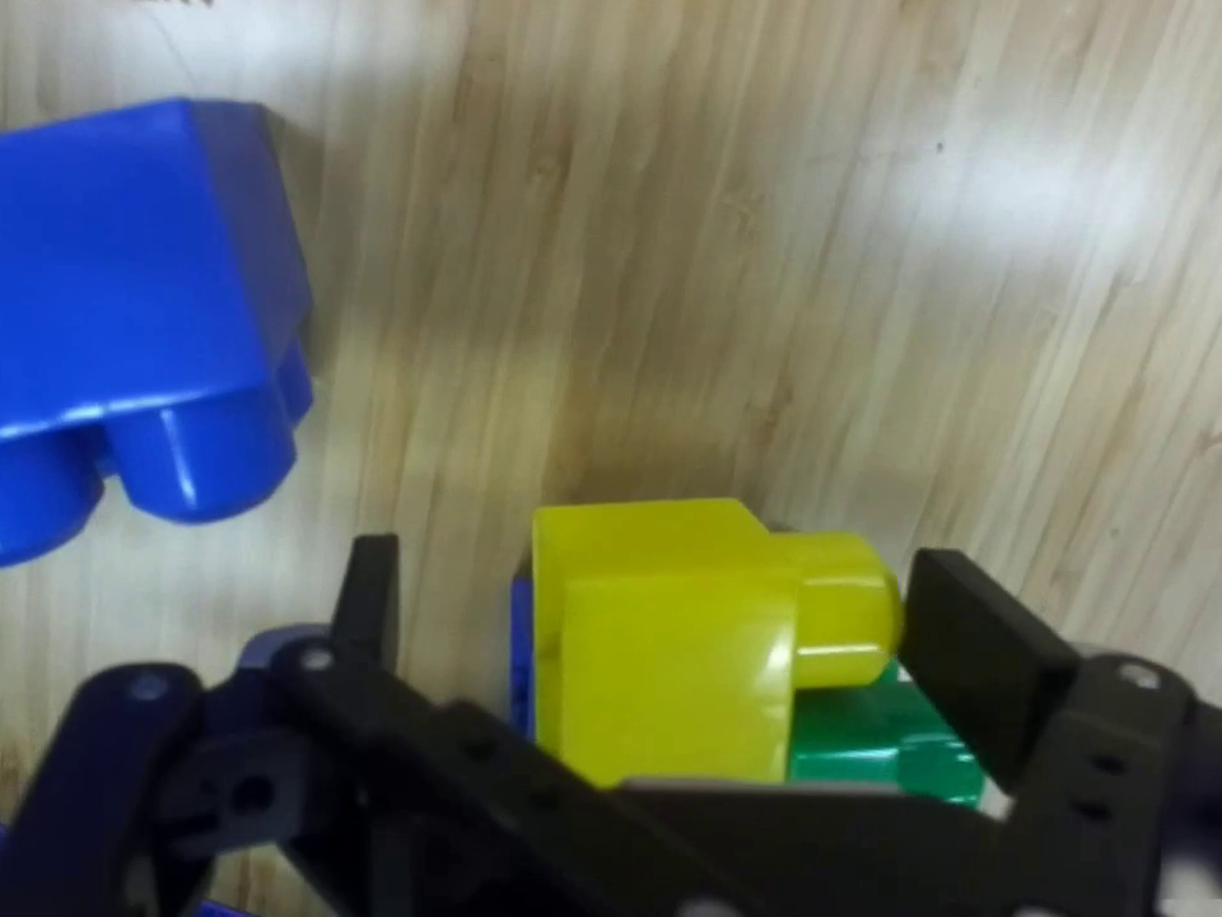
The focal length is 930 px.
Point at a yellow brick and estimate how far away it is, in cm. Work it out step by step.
Location: (675, 664)
Opposite edges: (533, 645), (896, 637)
Span in the image = sqrt((896 - 533)^2 + (645 - 637)^2) = 363 px
Real span ≈ 5.7 cm
Distance from the camera = focal length * real span / span in the image = 930 * 5.7 / 363 = 14.6 cm
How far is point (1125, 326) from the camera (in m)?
0.192
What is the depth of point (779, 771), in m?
0.140
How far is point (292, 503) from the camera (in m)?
0.194
